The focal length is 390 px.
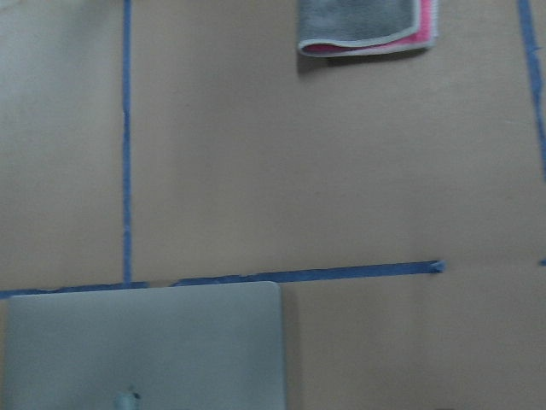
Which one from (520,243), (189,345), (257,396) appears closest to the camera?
(520,243)

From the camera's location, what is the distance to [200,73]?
16.65 inches

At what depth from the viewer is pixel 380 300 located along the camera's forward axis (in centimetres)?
34.5

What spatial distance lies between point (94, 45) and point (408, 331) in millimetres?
459

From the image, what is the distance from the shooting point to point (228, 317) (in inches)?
14.49

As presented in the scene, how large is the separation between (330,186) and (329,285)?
9.1cm

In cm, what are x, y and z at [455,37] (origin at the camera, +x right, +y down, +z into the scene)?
(16.6, -15.3, 36.1)

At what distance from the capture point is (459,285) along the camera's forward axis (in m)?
0.331

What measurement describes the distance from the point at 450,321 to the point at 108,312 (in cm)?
32.3

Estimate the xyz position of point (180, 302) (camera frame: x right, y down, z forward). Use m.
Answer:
(-0.091, 0.096, 0.382)

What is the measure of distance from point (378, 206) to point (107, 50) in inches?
13.95

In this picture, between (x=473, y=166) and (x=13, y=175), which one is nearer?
(x=473, y=166)

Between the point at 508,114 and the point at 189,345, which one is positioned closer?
the point at 508,114

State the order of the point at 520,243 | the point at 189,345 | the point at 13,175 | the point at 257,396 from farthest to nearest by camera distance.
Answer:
1. the point at 13,175
2. the point at 189,345
3. the point at 257,396
4. the point at 520,243

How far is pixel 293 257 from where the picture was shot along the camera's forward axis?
369mm

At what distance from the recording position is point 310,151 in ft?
1.247

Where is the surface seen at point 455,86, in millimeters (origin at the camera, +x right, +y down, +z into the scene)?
(164, -105, 355)

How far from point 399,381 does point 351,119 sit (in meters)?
0.236

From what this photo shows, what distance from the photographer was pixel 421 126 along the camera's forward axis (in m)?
0.357

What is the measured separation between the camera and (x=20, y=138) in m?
0.472

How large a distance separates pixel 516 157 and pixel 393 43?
14.8cm

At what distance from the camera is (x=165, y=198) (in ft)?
1.351
